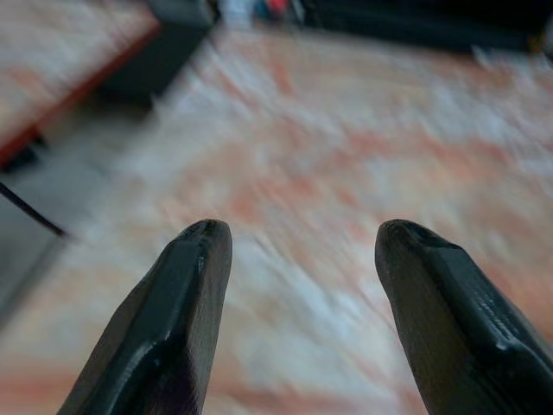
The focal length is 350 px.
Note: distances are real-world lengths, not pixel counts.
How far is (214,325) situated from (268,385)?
0.174 meters

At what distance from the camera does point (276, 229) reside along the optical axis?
32.8 cm

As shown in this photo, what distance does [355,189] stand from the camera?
38.6 cm

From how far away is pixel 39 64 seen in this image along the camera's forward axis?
52.1 centimetres

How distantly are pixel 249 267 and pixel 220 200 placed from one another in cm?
8.5

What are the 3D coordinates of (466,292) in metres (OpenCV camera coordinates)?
(0.034, 0.016, 0.063)

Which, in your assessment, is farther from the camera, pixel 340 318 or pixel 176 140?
pixel 176 140

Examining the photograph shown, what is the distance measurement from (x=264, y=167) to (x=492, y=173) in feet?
0.951

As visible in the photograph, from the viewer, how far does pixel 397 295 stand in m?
0.088

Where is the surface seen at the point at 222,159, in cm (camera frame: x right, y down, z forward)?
(-6.5, -5.3, 39.6)

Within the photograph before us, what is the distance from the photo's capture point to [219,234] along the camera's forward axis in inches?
3.49

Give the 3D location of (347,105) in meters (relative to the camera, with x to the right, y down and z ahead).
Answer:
(0.103, -0.151, 0.526)

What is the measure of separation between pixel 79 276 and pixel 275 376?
0.549 feet

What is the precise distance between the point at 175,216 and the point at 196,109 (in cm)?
20.0

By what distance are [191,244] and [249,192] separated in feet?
0.940

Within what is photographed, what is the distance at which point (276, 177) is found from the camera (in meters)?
0.384

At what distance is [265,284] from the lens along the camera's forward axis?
28.5cm

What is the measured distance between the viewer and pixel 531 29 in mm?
852

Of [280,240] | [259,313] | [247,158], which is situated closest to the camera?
[259,313]

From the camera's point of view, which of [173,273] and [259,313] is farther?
[259,313]

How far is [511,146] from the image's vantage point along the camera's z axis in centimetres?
49.3

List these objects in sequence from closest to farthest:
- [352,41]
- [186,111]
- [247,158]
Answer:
[247,158] < [186,111] < [352,41]
